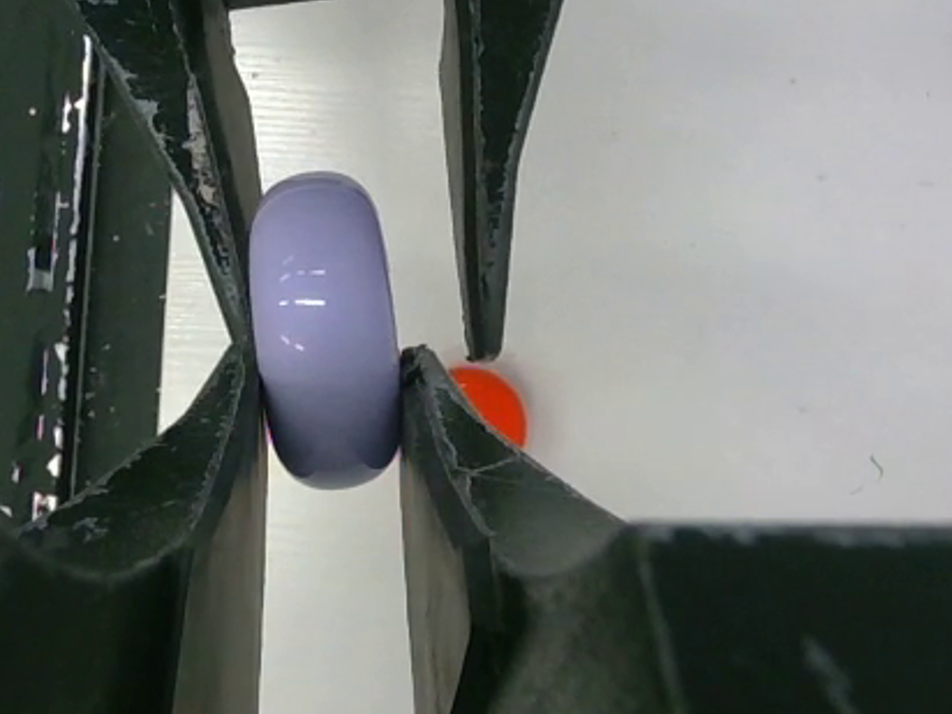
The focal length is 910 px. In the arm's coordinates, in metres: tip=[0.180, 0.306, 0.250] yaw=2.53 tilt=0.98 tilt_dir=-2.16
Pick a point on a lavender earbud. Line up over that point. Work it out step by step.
Lavender earbud: pixel (317, 257)
Spot straight below the gripper: (340, 363)
Offset right in the image: about -0.002 m
Offset up in the image: about 0.015 m
Image right, in the arm's axes = (cos(yaw), sin(yaw)) = (cos(2.53), sin(2.53)) = (-0.819, 0.574)
Image up, in the arm's axes = (-sin(yaw), cos(yaw)) = (-0.574, -0.819)
Move = offset right * image right + offset up * image up = -0.002 * (-0.819, 0.574) + 0.015 * (-0.574, -0.819) = (-0.007, -0.013) m
Goal = tip + move = (0.180, 0.306) + (-0.007, -0.013) = (0.173, 0.293) m
Length of the move = sqrt((-0.007)^2 + (-0.013)^2) = 0.015 m
Lined up to begin with (within 0.02 m)? 0.015 < 0.02, so yes
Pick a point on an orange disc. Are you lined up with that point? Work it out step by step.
Orange disc: pixel (481, 380)
Spot straight below the gripper: (340, 363)
Offset right in the image: about 0.051 m
Offset up in the image: about -0.013 m
Image right, in the arm's axes = (cos(yaw), sin(yaw)) = (cos(2.53), sin(2.53)) = (-0.819, 0.574)
Image up, in the arm's axes = (-sin(yaw), cos(yaw)) = (-0.574, -0.819)
Move = offset right * image right + offset up * image up = 0.051 * (-0.819, 0.574) + (-0.013) * (-0.574, -0.819) = (-0.034, 0.040) m
Goal = tip + move = (0.180, 0.306) + (-0.034, 0.040) = (0.146, 0.346) m
Length of the move = sqrt((-0.034)^2 + 0.040^2) = 0.052 m
Lined up (within 0.02 m)? 0.052 >= 0.02, so no
